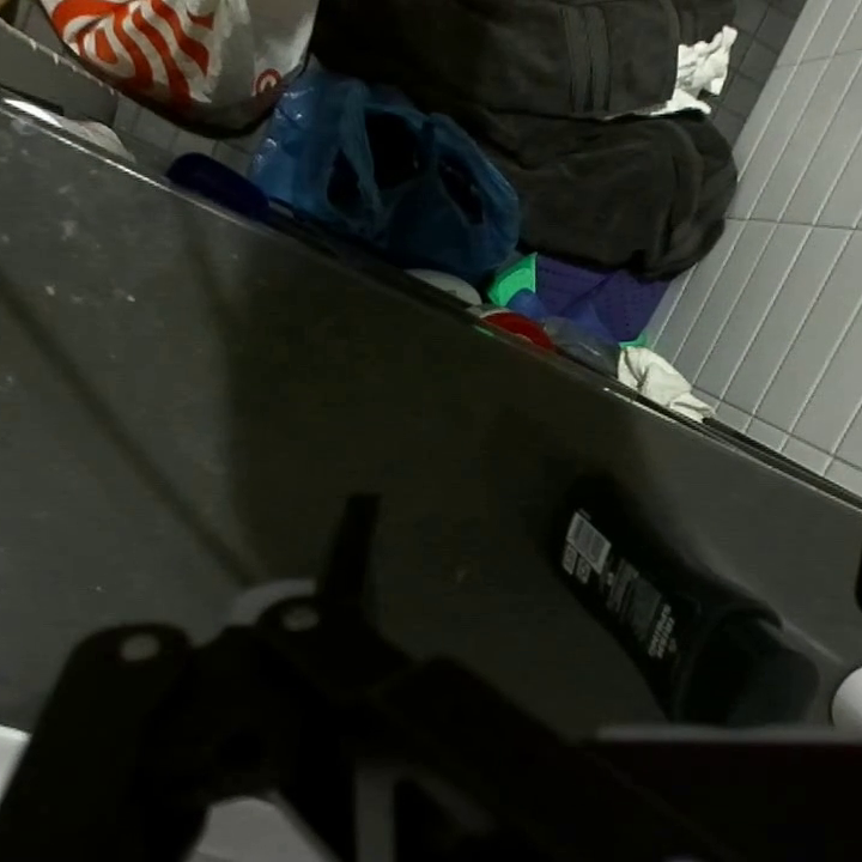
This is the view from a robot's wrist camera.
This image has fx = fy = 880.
Let me know the length of the blue bag.
Options: 0.236 m | 0.512 m | 0.160 m | 0.348 m

0.348 m

